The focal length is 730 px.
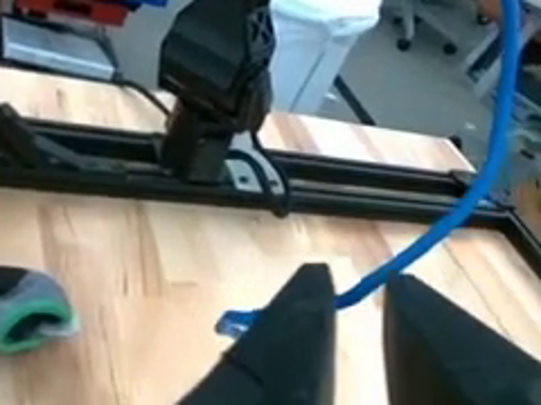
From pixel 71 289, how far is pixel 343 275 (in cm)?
23.2

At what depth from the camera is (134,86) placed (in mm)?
742

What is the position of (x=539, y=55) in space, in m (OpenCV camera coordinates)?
(0.805, -0.442, 2.135)

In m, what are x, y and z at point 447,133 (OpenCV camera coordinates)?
(0.704, -0.275, 2.869)

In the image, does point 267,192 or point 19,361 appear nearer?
point 19,361

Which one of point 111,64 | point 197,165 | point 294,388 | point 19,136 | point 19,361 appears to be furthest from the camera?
point 111,64

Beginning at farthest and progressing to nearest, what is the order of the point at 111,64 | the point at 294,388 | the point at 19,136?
1. the point at 111,64
2. the point at 19,136
3. the point at 294,388

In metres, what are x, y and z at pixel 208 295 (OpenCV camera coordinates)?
(-0.046, 0.069, 0.548)

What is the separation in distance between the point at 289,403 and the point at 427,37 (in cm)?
376.6

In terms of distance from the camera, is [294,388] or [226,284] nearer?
[294,388]

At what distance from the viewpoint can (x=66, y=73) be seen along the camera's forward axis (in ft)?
6.475

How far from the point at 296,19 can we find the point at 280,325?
170.4 centimetres

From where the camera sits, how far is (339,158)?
2.484 ft

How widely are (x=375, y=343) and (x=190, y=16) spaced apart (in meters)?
0.288

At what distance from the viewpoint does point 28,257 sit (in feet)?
1.686

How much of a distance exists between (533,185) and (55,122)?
1.843 meters

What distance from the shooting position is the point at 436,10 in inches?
146.86

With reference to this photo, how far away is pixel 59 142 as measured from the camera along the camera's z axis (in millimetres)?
610

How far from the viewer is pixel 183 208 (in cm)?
62.0

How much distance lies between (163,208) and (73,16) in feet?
5.090

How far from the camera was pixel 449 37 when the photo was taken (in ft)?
11.735

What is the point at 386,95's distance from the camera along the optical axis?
117.28 inches

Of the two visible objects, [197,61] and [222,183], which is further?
[222,183]
